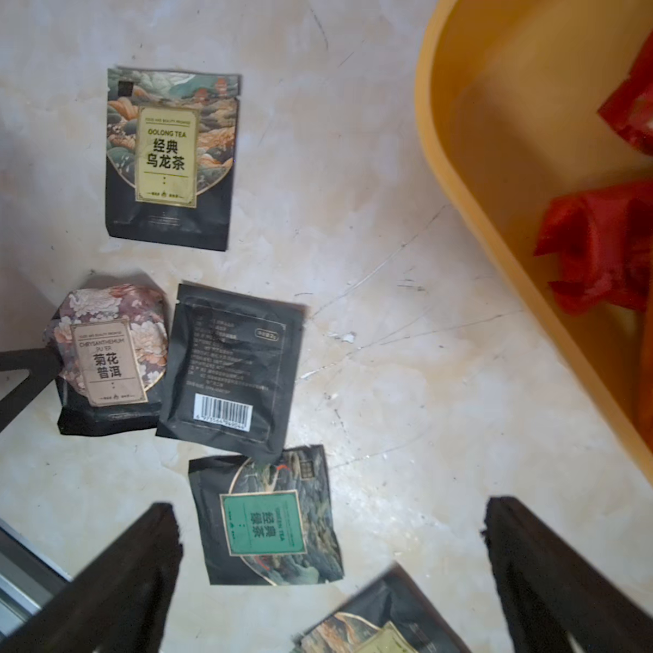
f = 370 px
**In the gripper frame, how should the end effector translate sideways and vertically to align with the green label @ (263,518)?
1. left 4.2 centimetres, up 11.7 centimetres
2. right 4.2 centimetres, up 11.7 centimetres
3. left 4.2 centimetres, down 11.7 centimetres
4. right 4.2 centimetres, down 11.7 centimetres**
3

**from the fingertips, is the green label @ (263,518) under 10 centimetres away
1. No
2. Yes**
1

